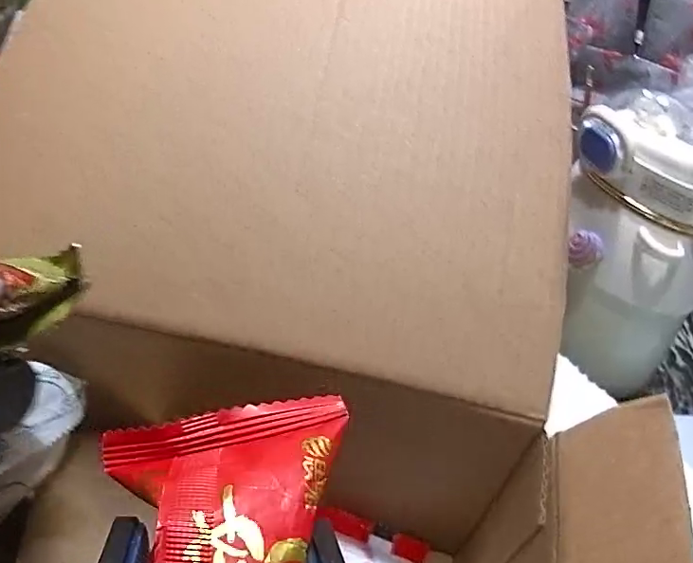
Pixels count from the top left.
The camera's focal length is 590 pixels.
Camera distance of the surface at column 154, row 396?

~7.3 inches

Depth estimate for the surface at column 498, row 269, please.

~6.9 inches

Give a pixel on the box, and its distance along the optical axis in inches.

column 282, row 111, 7.5 inches

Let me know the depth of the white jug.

~9.8 inches

